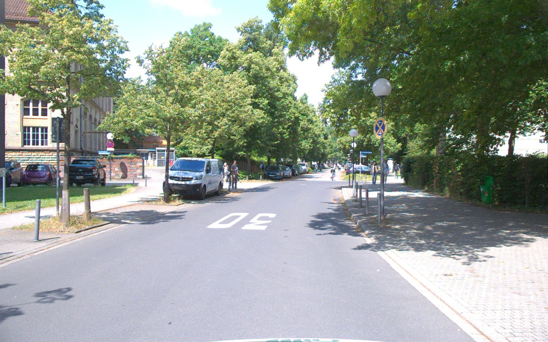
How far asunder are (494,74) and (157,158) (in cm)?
6471

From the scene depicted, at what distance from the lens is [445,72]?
36.2 feet

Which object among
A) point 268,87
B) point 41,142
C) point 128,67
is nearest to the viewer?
point 128,67

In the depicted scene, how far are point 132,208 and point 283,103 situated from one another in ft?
97.8

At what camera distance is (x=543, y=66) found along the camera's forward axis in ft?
35.8

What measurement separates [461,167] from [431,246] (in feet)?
46.2

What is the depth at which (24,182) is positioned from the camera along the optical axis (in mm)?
27806

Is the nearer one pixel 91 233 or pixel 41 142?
pixel 91 233

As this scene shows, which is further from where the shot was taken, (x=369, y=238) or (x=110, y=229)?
(x=110, y=229)

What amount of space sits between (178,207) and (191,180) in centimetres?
362

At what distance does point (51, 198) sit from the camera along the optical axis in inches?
748

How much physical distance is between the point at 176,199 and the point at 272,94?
28.6m

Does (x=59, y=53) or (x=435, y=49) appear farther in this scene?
(x=59, y=53)

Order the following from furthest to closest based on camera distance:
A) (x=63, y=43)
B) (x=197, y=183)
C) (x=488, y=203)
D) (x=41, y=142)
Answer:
(x=41, y=142) > (x=197, y=183) > (x=488, y=203) > (x=63, y=43)

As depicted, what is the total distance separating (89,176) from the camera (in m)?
27.9

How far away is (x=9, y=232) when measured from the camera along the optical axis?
33.2ft

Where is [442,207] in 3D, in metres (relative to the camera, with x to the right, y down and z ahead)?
(5.55, 1.28, 15.61)

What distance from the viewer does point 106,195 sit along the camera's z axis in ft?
69.8

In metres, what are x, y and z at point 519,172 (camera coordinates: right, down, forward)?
(8.32, 0.16, 15.93)

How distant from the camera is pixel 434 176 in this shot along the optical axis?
26.1 meters

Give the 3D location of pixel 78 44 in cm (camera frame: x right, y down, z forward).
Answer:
(-440, -260, 1016)

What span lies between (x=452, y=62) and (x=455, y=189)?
42.5 ft

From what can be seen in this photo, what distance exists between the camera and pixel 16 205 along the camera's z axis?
15.9 meters
